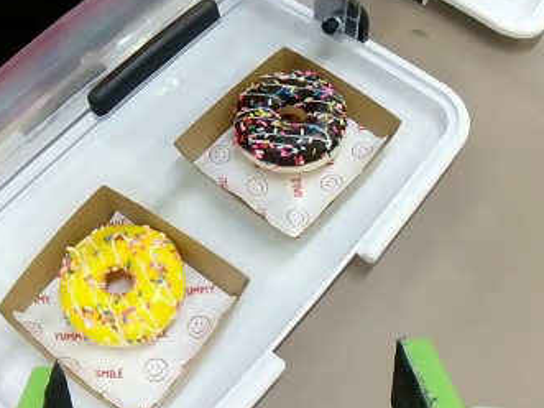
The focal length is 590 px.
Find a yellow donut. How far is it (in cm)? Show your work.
Position in the image: (133, 318)
Endpoints: (59, 285), (184, 285)
Size in pixels = 184 - 59 = 125 px
Physical size ≈ 9.2 cm
Distance from the camera = focal length * physical size / size in pixels = 590 * 9.2 / 125 = 43.4 cm
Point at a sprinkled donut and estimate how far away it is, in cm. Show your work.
Position in the image: (290, 117)
Endpoints: (234, 121), (347, 121)
Size in pixels = 347 - 234 = 113 px
Physical size ≈ 9.2 cm
Distance from the camera = focal length * physical size / size in pixels = 590 * 9.2 / 113 = 48.0 cm
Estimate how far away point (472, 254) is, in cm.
45.0
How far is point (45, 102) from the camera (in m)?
0.323
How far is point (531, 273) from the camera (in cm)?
43.7
